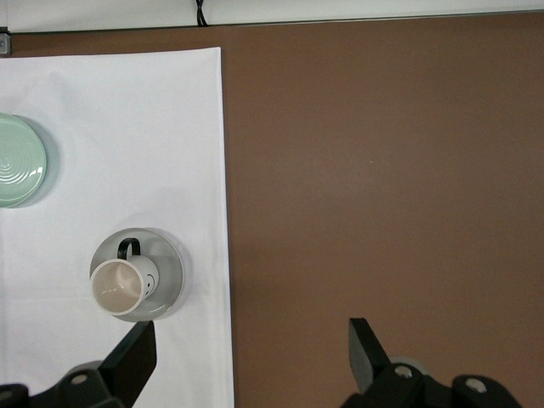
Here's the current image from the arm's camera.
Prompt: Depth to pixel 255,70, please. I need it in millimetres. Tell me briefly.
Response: Close to 641 millimeters.

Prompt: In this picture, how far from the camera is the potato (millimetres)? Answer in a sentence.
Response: I can't see the potato here.

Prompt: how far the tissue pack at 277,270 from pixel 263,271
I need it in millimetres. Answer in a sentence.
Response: I can't spot any tissue pack.

